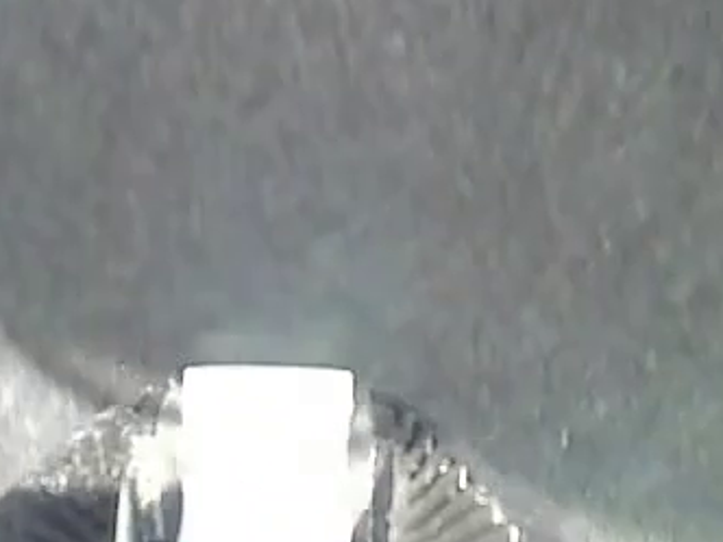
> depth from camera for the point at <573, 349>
about 13.6 centimeters
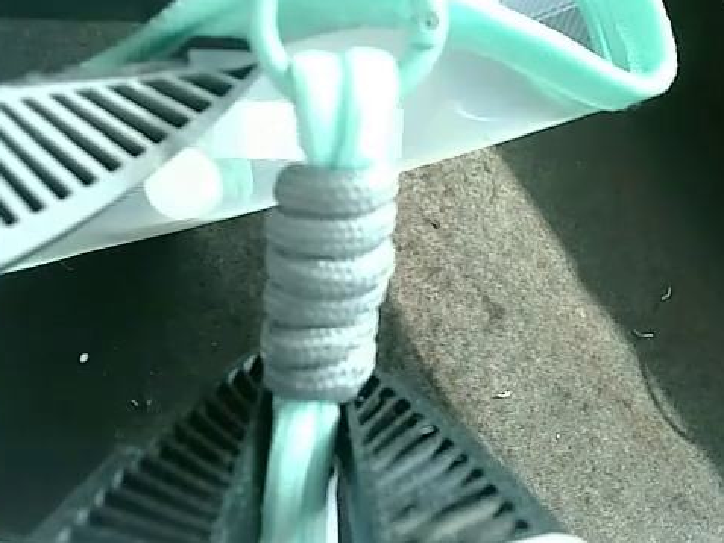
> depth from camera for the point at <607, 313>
about 35.3 centimeters
